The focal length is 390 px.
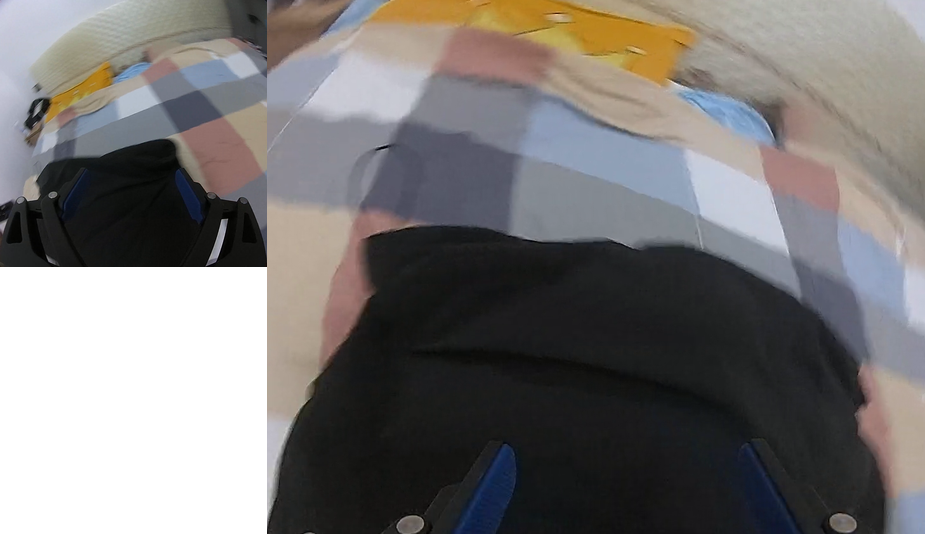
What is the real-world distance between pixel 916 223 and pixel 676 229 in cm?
78.3

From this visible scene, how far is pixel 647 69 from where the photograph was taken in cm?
65.4

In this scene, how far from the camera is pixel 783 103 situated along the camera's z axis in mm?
847

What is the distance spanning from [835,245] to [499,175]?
62.3cm

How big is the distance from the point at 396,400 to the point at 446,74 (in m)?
0.513

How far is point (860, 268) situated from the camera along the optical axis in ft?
2.211

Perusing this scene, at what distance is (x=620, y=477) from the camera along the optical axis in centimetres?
21.6

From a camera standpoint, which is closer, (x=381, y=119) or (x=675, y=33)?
(x=381, y=119)

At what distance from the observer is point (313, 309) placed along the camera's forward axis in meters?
0.290

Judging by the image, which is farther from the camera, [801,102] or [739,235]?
[801,102]

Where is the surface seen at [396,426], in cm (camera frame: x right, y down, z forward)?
(-13.0, 9.5, 21.1)

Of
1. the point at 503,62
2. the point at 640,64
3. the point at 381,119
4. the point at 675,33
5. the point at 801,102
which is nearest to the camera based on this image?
the point at 381,119

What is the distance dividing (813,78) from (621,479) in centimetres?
100.9

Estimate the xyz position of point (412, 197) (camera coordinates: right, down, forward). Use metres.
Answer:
(-0.207, -0.087, 0.405)

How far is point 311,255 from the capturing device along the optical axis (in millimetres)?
320

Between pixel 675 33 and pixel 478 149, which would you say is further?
pixel 675 33

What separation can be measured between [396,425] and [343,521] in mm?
75

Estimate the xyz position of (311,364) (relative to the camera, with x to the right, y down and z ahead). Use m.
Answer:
(-0.248, 0.068, 0.264)

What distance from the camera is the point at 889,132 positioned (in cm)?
82.7

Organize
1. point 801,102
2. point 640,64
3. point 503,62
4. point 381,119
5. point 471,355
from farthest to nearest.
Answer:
point 801,102 > point 640,64 > point 503,62 > point 381,119 > point 471,355

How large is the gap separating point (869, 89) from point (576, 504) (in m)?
1.113

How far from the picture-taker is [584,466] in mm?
218

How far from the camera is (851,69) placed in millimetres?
748
